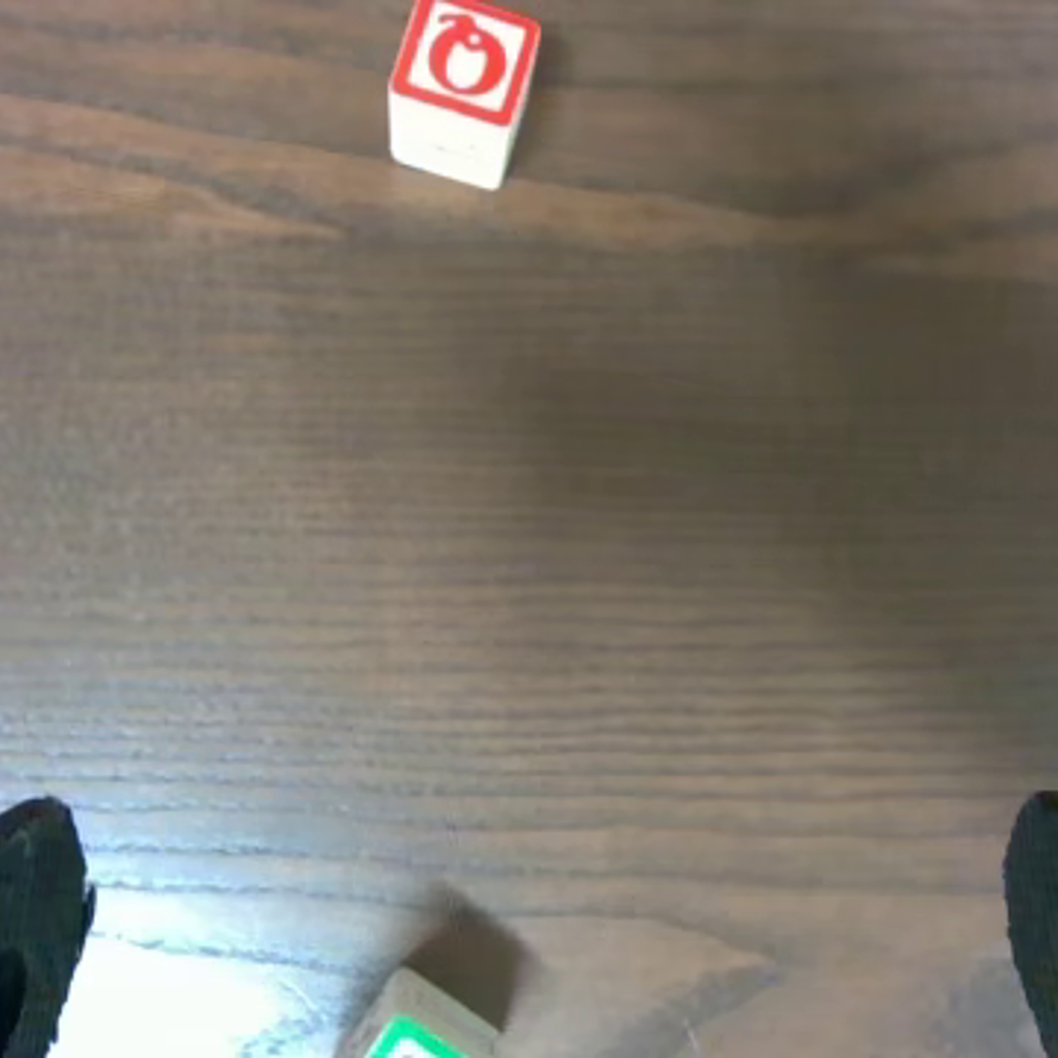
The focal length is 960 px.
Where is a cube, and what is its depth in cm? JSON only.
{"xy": [454, 104], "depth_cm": 21.9}
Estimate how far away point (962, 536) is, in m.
0.250
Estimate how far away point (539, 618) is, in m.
0.234
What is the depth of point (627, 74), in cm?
25.9
